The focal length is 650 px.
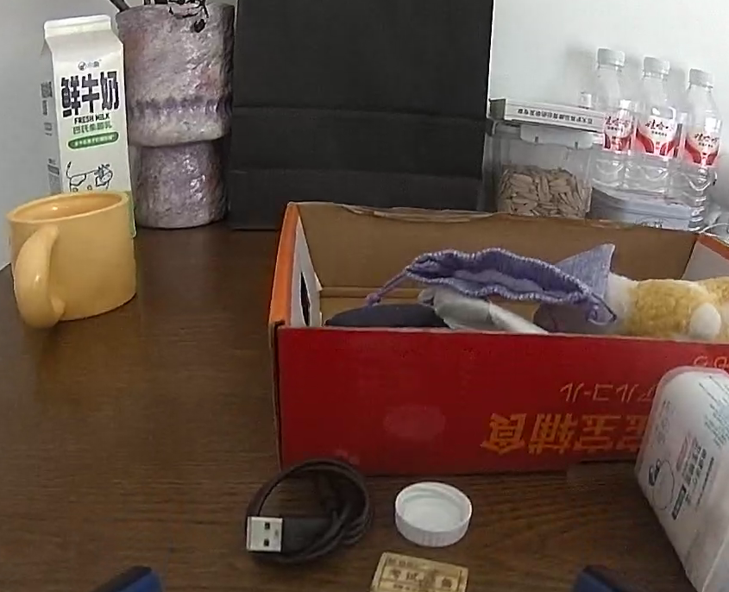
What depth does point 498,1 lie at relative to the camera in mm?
697

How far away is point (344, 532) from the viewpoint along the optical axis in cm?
22.5

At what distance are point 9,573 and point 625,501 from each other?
10.30 inches

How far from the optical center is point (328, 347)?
9.63 inches

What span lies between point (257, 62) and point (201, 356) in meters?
0.362

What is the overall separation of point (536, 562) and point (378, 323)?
0.169 metres

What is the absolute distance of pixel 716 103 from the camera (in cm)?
70.5

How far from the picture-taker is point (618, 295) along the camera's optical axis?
0.322 metres

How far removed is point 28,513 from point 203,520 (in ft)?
0.263

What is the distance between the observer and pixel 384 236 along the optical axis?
1.529 feet

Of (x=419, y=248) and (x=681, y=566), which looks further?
(x=419, y=248)

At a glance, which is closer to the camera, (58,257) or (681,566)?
(681,566)

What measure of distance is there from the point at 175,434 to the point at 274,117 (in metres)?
0.417

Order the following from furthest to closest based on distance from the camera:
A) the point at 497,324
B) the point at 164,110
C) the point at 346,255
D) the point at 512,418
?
the point at 164,110
the point at 346,255
the point at 497,324
the point at 512,418

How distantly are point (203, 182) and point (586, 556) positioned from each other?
0.556 m

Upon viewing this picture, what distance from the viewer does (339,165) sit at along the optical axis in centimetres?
65.1

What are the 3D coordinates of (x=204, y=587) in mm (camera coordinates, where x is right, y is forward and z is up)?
(-58, 208, -102)

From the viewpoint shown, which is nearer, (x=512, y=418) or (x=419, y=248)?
(x=512, y=418)

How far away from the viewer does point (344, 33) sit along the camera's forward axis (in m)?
0.611

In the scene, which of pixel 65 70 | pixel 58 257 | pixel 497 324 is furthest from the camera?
pixel 65 70

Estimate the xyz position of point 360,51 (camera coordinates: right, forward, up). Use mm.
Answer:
(-4, 617, 247)

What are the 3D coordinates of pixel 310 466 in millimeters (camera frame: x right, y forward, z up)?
(-21, 245, -66)

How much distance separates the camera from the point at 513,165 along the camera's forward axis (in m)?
0.655
